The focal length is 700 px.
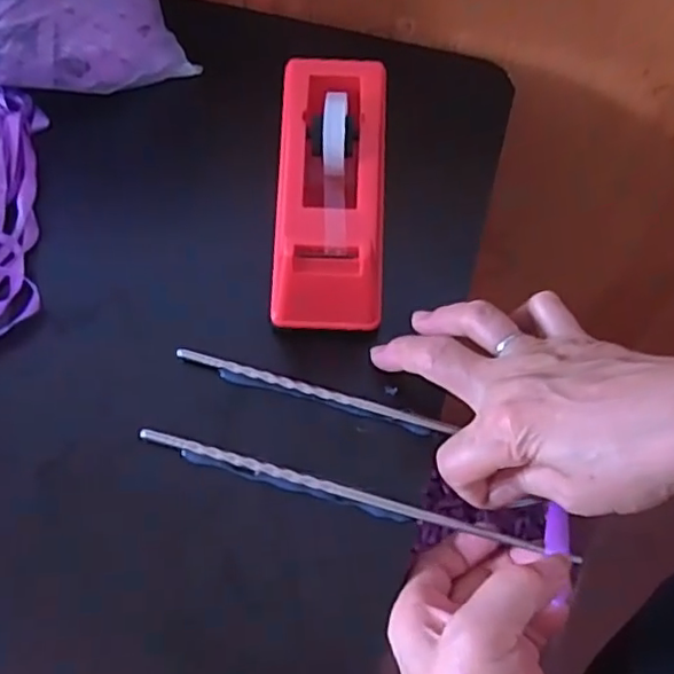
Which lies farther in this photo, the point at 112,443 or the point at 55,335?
the point at 55,335

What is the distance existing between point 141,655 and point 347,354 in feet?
0.595

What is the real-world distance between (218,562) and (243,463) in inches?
1.91

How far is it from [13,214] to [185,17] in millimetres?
205

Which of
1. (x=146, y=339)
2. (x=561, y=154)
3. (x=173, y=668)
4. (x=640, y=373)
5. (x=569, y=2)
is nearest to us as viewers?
(x=640, y=373)

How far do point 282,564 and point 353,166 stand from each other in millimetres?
209

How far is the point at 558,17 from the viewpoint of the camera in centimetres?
50.4

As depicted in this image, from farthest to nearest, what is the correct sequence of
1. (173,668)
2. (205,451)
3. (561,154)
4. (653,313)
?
(653,313) → (561,154) → (205,451) → (173,668)

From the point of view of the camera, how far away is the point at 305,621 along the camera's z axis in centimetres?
32.1

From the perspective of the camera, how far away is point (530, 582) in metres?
0.280

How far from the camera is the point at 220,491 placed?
340mm

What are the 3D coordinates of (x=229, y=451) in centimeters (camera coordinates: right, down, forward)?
(-5.4, 5.8, 35.1)

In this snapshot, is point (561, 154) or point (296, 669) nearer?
point (296, 669)

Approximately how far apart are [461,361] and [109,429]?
7.16 inches

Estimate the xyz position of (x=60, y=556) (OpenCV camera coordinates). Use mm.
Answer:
(-131, 104, 330)

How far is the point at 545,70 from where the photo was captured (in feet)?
1.764

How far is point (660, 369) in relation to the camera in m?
0.275

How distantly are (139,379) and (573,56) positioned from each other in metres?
0.397

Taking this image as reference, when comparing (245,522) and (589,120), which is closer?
(245,522)

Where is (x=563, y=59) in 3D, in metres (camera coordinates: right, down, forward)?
(0.171, -0.210, 0.526)

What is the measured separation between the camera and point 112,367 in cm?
37.5

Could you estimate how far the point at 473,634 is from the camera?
0.263m

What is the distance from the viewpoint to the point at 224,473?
34.5 centimetres
